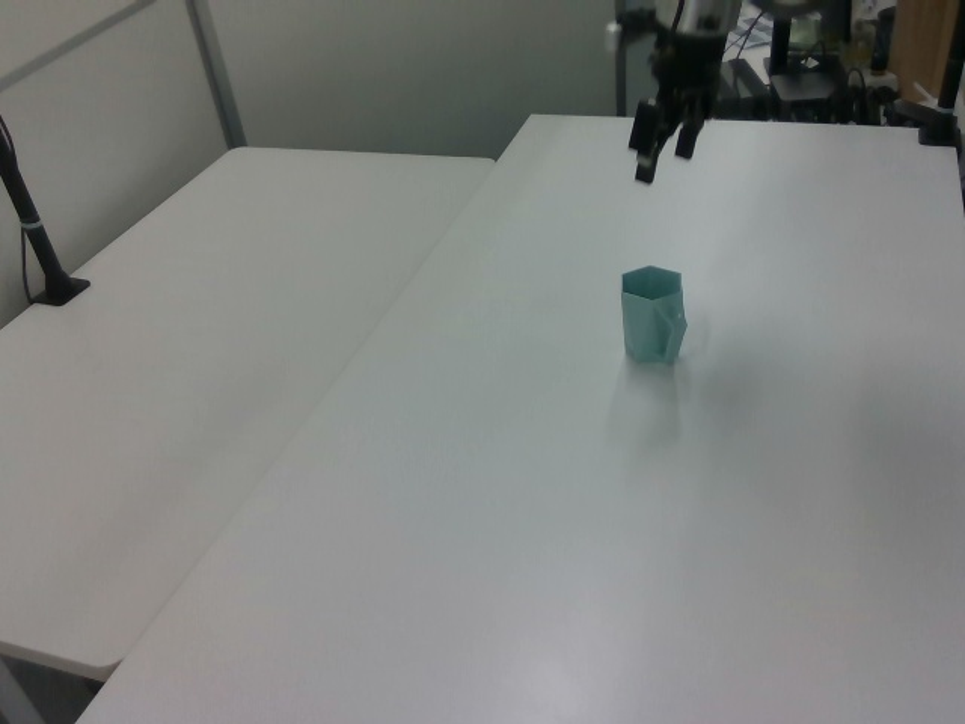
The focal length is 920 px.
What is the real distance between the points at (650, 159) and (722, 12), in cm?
17.2
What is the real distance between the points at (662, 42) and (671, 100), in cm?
6.1
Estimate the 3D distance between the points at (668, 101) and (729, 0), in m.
0.12
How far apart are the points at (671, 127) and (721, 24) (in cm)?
12.0
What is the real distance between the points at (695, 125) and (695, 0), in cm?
18.6
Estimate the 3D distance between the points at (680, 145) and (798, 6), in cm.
29.3
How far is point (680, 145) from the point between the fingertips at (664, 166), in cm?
4.6
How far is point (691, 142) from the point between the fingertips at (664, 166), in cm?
4.9
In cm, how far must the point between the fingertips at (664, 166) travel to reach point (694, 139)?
5.2
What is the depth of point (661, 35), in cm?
99.7
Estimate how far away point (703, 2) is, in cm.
94.2
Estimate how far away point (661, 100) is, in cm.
99.8
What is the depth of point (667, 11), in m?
0.97
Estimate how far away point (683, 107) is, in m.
1.03
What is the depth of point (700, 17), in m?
0.95
